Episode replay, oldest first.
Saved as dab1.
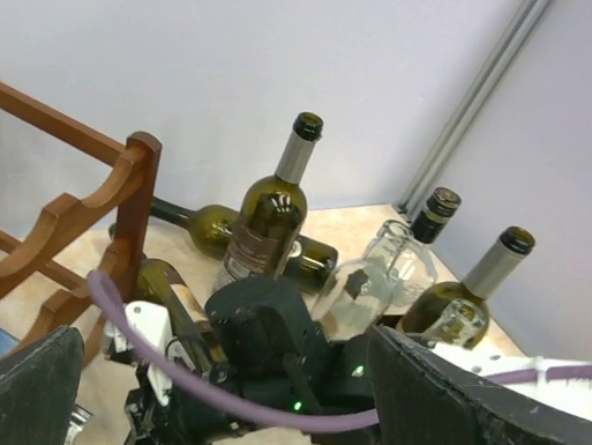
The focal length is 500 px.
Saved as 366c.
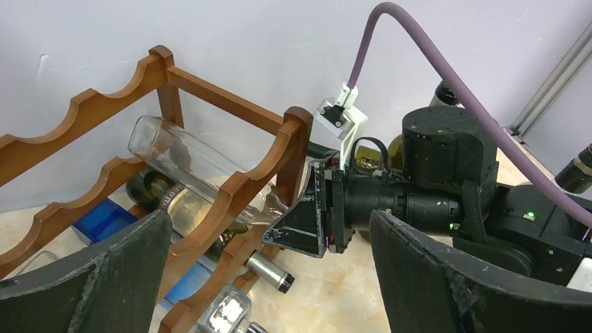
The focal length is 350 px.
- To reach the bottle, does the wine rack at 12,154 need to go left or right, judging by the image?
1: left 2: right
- 2
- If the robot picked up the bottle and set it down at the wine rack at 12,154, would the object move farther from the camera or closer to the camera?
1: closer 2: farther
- 1
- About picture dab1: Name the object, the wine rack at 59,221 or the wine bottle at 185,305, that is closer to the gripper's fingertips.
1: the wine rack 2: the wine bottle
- 1
